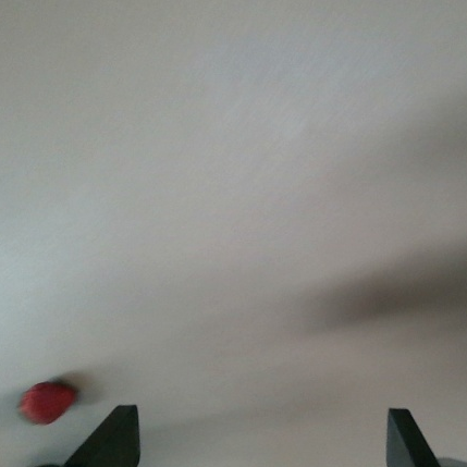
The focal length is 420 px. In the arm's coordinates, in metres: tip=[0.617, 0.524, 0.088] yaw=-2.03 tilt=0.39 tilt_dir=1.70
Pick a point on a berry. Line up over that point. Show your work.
Berry: pixel (47, 402)
Where the gripper would land: (324, 317)
Offset right in the picture ~ -0.213 m
Offset up in the picture ~ -0.093 m
Picture right, in the arm's axes = (cos(yaw), sin(yaw)) = (cos(-2.03), sin(-2.03)) = (-0.443, -0.896)
Picture up, in the arm's axes = (-sin(yaw), cos(yaw)) = (0.896, -0.443)
Move = offset right * picture right + offset up * picture up = -0.213 * (-0.443, -0.896) + (-0.093) * (0.896, -0.443) = (0.011, 0.232) m
Target = tip + move = (0.617, 0.524) + (0.011, 0.232) = (0.628, 0.756) m
Length of the move = sqrt(0.011**2 + 0.232**2) = 0.232 m
Lined up already (within 0.02 m)? 0.232 >= 0.02, so no
